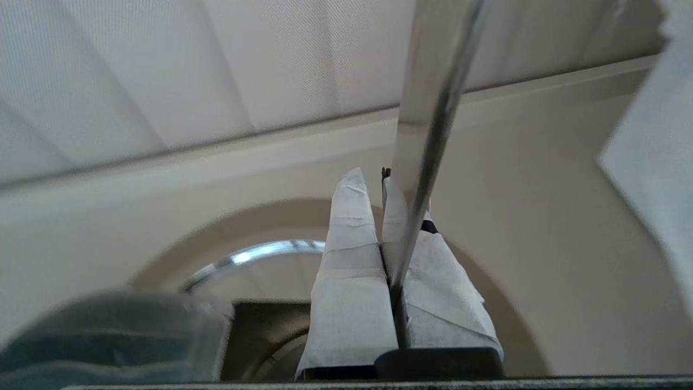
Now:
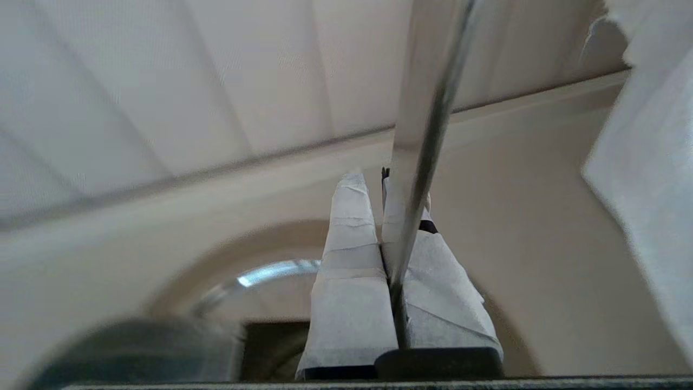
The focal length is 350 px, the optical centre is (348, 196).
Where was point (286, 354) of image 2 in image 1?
[280, 341]
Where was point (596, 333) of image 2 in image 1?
[609, 328]
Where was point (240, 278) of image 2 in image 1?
[235, 256]
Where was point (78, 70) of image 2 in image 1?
[65, 24]
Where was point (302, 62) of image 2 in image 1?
[307, 28]
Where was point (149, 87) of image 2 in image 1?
[142, 48]
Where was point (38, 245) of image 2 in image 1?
[26, 213]
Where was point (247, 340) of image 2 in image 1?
[237, 321]
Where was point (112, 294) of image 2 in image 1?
[101, 267]
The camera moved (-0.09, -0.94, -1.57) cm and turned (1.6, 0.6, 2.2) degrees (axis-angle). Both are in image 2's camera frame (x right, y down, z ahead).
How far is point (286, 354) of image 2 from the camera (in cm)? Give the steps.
In image 1: (280, 341)
Lens distortion: small
Without the rotation = (280, 341) rotated by (-1.6, -0.6, -2.2) degrees = (281, 356)
Shift in x = 281 − 286 = -5 px, too small to triangulate
Depth by eye ≈ 24.5 cm
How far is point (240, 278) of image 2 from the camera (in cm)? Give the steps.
In image 1: (235, 256)
Lens distortion: small
Without the rotation = (235, 256) rotated by (-1.6, -0.6, -2.2) degrees = (233, 271)
Shift in x = 233 − 240 = -7 px, too small to triangulate
Depth by eye ≈ 27.5 cm
